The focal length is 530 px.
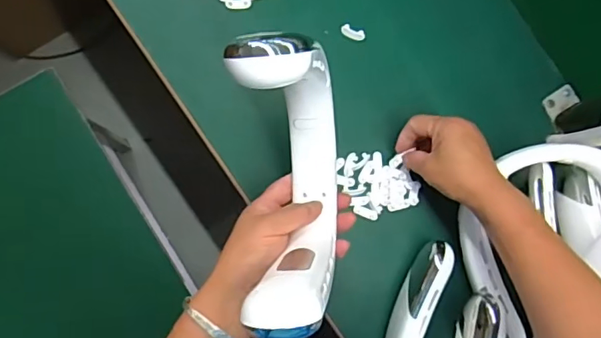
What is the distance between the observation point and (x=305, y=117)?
468 mm

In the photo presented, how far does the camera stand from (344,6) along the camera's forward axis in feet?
1.976

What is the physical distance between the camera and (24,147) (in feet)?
2.635

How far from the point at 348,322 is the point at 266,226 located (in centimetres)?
20.2

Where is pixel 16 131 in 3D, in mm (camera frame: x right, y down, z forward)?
(-427, -56, 798)

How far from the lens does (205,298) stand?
42.0 centimetres

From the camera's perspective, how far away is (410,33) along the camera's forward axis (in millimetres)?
598

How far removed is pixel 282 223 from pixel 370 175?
177 millimetres

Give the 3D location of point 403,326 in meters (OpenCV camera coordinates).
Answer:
(0.106, 0.162, 0.542)

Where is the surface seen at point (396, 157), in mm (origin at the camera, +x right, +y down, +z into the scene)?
(107, -12, 586)

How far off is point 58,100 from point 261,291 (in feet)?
2.020

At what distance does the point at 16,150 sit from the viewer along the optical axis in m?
0.799

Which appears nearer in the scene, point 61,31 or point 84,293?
point 84,293

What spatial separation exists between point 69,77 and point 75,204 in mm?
665

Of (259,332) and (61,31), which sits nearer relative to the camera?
(259,332)

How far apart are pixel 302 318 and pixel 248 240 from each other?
12.3 centimetres

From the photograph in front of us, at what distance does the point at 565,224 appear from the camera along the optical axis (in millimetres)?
572

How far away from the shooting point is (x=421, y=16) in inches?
23.36

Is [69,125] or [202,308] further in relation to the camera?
[69,125]

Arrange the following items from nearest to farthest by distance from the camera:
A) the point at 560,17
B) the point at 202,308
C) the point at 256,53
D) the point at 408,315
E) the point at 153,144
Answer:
1. the point at 256,53
2. the point at 202,308
3. the point at 408,315
4. the point at 560,17
5. the point at 153,144

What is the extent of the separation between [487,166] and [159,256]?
1.870 feet

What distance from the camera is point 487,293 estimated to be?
537mm

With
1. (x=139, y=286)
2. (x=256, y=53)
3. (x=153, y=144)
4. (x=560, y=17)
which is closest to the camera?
(x=256, y=53)
